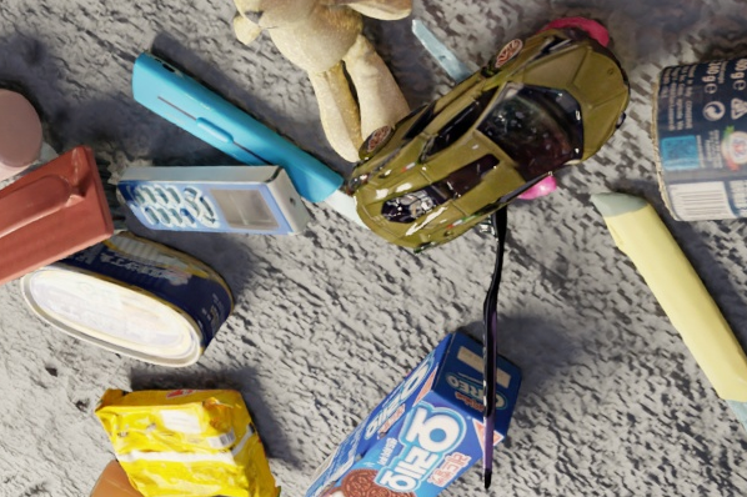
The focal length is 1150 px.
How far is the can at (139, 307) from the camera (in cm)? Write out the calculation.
Edge pixels: (22, 277), (208, 347)
Real size ~ 14.0 cm
Size in pixels = sqrt((208 - 22)**2 + (347 - 277)**2) = 199 px
Depth = focal length * real size / size in pixels = 1150 * 14.0 / 199 = 80.9 cm
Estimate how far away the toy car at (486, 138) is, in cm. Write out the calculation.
Edge pixels: (357, 214), (617, 59)
Real size ~ 15.4 cm
Size in pixels = sqrt((617 - 357)**2 + (214 - 59)**2) = 303 px
Depth = focal length * real size / size in pixels = 1150 * 15.4 / 303 = 58.4 cm
